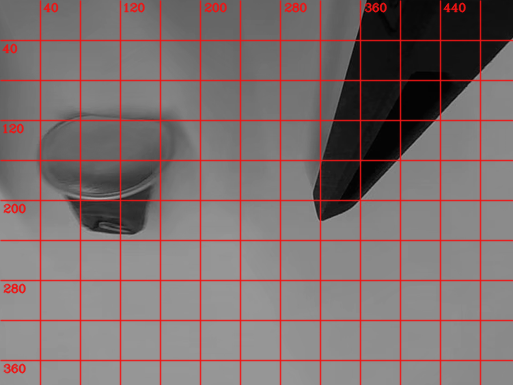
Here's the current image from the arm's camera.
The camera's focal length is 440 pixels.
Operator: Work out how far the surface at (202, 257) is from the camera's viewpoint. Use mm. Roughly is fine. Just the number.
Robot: 183
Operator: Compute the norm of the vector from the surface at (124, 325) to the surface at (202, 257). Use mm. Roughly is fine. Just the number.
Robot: 53
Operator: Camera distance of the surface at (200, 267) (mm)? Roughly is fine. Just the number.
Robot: 186
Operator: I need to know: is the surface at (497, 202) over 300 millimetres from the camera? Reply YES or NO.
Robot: NO
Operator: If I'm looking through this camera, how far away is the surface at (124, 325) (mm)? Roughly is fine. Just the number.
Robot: 198
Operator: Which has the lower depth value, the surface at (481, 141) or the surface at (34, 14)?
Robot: surface at (34, 14)
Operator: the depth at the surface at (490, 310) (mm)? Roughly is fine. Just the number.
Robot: 213
